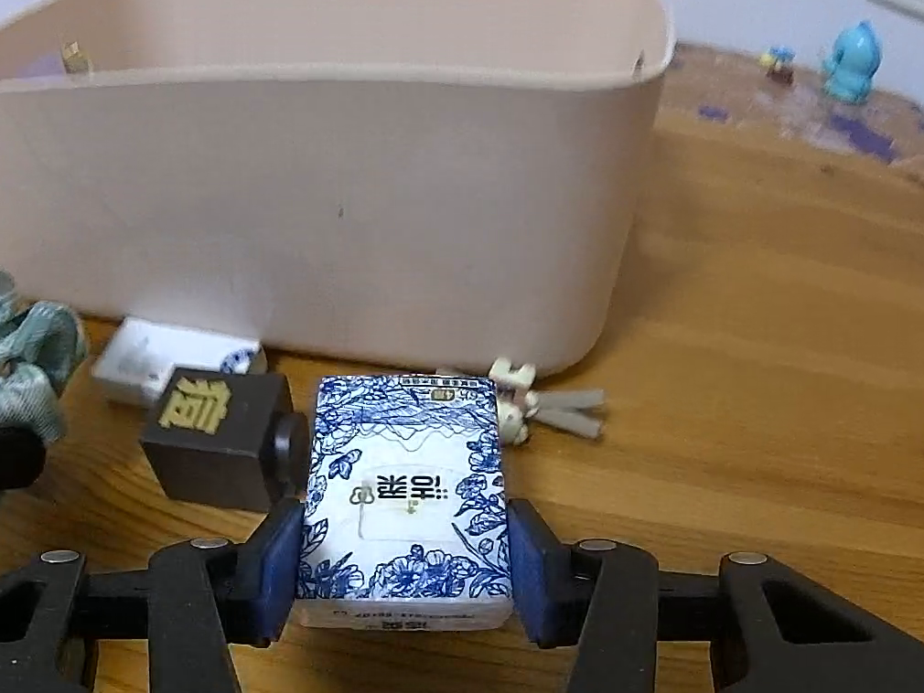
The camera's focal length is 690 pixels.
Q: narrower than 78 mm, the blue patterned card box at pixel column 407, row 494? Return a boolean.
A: True
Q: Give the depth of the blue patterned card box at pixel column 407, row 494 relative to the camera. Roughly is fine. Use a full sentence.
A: Along the camera's viewing axis, the blue patterned card box at pixel column 407, row 494 is 138 mm out.
